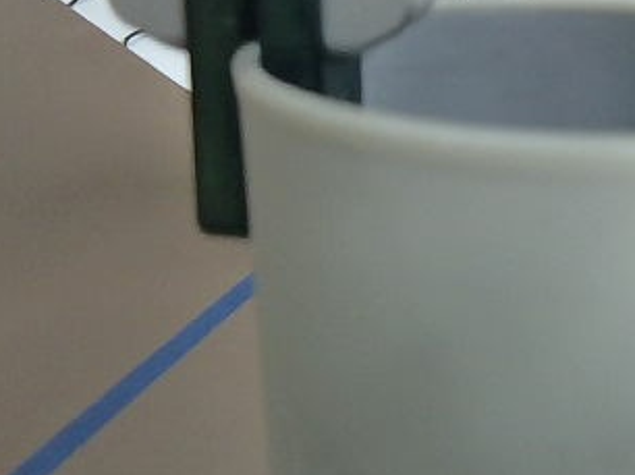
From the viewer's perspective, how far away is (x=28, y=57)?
578 mm

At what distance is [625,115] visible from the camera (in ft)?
0.39

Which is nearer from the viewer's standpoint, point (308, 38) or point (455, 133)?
point (455, 133)

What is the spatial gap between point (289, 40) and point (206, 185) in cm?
1.9

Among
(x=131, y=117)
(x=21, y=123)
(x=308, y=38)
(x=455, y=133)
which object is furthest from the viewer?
(x=131, y=117)

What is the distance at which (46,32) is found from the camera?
23.81 inches

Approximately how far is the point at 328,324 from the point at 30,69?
0.52m

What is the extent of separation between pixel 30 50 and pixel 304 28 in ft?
1.71

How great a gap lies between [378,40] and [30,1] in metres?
0.58

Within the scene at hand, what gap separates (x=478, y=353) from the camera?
0.259 ft

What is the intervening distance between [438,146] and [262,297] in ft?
0.10

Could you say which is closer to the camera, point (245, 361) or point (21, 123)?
point (245, 361)

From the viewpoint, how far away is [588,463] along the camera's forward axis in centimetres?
8.0

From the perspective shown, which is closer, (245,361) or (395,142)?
(395,142)

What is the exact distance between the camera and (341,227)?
0.08m

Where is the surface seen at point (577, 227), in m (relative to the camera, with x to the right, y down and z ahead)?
(0.020, -0.001, 0.073)

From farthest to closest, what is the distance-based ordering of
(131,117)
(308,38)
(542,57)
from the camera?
(131,117), (542,57), (308,38)

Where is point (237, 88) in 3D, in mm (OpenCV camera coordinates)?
(-7, -14, 90)

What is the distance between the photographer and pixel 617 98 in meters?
0.12

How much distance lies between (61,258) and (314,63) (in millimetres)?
389

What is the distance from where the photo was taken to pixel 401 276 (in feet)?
0.26

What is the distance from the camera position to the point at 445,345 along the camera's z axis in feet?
0.26

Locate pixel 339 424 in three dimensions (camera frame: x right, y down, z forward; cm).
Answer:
(0.2, 1.7, 8.9)
